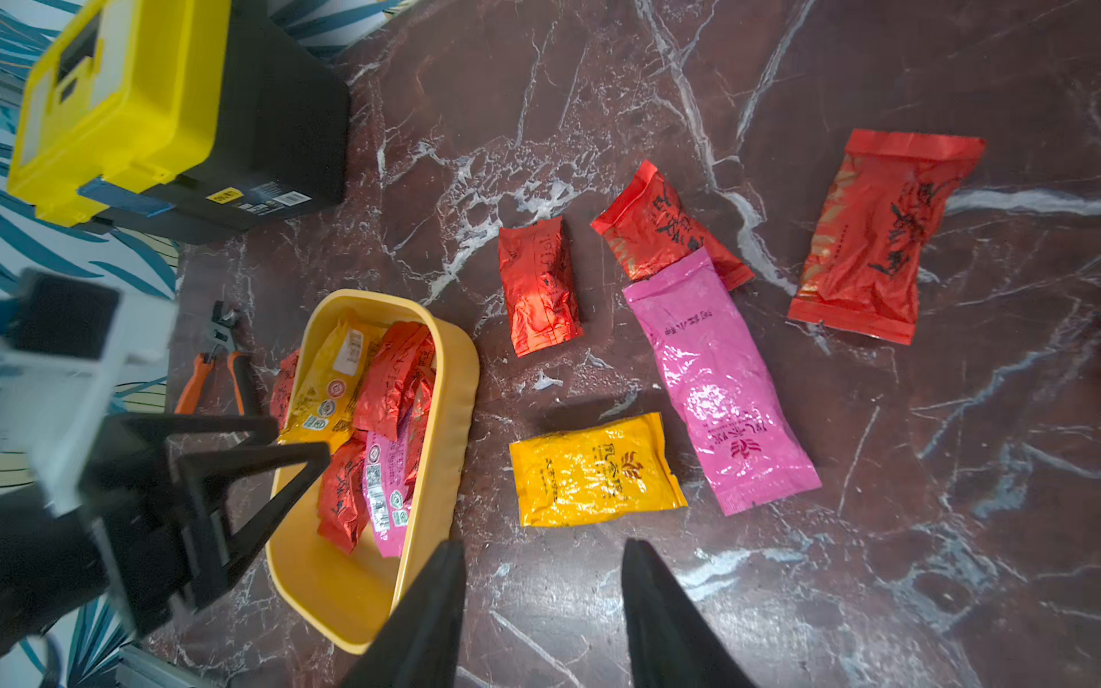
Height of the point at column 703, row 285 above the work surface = 0.038 meters
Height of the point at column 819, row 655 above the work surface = 0.000 meters
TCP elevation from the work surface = 0.188 meters
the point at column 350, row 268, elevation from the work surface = 0.000 meters
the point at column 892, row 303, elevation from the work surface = 0.026 meters
